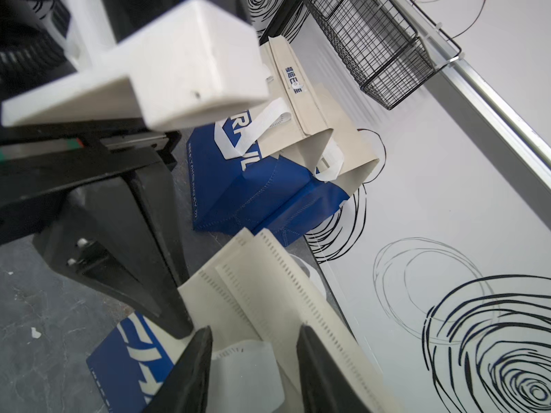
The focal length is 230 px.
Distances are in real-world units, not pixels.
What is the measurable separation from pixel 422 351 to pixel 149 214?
61.3cm

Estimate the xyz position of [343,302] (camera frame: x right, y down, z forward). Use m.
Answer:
(0.170, 0.227, 0.604)

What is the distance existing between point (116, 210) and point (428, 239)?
55.7 cm

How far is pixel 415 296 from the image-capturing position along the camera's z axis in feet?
1.69

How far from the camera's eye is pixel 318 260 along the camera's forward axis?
0.64 m

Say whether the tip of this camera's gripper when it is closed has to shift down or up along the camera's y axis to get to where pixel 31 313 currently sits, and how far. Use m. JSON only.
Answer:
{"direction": "down", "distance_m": 0.052}

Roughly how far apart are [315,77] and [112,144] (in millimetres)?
635

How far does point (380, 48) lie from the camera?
0.51 meters

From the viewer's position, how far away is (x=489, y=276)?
447 mm

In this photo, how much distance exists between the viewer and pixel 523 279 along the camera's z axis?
1.385 ft

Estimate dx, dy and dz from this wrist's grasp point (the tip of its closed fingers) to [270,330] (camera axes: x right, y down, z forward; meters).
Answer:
(0.005, 0.004, 0.014)

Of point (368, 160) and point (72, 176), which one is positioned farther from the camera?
point (368, 160)

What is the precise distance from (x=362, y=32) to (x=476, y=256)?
47.7cm

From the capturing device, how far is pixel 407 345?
52.7 cm

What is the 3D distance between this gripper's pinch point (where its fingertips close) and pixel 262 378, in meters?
0.02

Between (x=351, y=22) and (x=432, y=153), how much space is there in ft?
1.05

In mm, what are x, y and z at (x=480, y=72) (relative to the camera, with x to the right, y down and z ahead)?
(352, -217, 433)

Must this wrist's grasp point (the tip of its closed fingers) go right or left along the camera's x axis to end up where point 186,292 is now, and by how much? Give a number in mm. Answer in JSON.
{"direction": "left", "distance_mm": 36}

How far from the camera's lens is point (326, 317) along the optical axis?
0.12 meters

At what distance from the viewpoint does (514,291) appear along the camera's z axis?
0.43 metres

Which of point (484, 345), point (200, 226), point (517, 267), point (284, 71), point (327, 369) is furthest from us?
point (484, 345)

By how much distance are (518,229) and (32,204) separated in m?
0.60

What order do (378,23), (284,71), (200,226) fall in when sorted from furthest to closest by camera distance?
1. (378,23)
2. (200,226)
3. (284,71)

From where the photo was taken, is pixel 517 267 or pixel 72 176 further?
pixel 517 267

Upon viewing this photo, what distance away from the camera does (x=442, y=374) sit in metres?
0.49

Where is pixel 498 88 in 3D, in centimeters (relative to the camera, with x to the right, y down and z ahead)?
(36.9, -18.4, 42.0)

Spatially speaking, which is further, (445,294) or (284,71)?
(445,294)
